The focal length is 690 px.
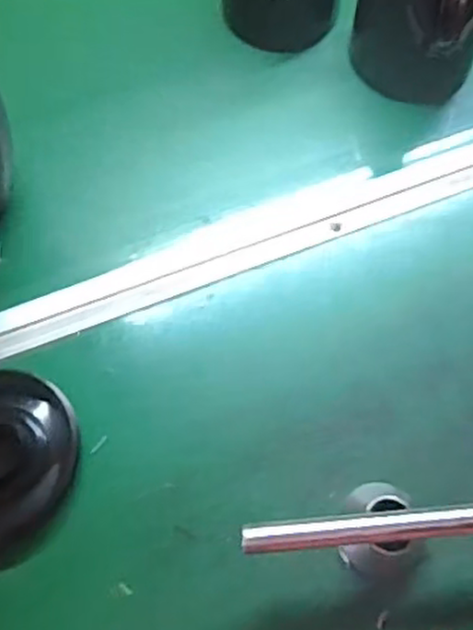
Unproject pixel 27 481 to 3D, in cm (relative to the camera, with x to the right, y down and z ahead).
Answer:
(-16.2, 12.4, 56.7)

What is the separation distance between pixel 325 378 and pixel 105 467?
18.9 centimetres

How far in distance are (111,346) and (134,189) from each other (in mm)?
157

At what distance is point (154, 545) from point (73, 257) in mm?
263

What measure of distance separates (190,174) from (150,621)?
1.236 ft

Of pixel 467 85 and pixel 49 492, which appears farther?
pixel 467 85

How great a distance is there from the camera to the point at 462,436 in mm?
564

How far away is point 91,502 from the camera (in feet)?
1.845

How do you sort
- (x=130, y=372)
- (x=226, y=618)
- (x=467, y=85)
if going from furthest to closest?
1. (x=467, y=85)
2. (x=130, y=372)
3. (x=226, y=618)

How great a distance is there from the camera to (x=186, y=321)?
61.4 cm

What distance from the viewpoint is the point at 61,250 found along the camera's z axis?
0.653 m

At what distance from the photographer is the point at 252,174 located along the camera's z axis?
66.7cm

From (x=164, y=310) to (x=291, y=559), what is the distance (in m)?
0.222

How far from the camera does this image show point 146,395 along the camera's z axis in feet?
1.938

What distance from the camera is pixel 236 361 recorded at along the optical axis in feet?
1.962

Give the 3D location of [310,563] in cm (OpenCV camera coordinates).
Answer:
(5.4, 17.5, 54.1)

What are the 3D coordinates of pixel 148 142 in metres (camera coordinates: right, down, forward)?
(-0.089, -0.176, 0.683)

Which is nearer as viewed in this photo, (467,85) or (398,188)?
(398,188)

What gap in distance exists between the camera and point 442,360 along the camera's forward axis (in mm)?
587

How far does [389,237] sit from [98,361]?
278 mm

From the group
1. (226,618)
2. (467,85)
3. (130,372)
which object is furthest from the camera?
(467,85)

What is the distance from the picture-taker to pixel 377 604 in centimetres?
53.6
